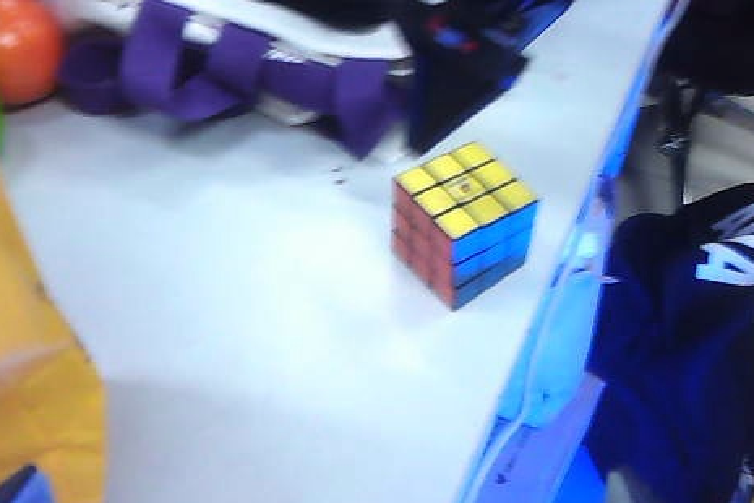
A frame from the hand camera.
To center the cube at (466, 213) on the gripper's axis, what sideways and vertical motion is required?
1.7 inches right, 4.7 inches down
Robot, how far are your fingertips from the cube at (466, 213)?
11.4 inches
